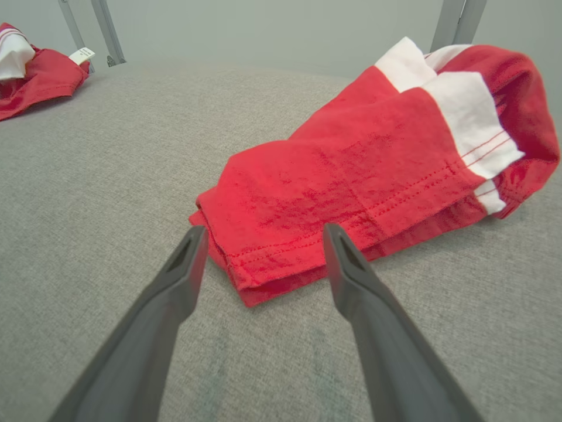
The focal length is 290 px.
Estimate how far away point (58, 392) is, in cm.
14.3
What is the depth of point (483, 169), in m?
0.144
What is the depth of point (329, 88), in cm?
35.3
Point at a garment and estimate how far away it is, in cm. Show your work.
Pixel: (425, 153)
Edge pixels: (190, 221), (544, 96)
Span in the image = √((544 - 190)² + (221 - 96)²) = 375 px
Actual span ≈ 20.5 cm
Depth = focal length · actual span / span in the image = 290 · 20.5 / 375 = 15.9 cm
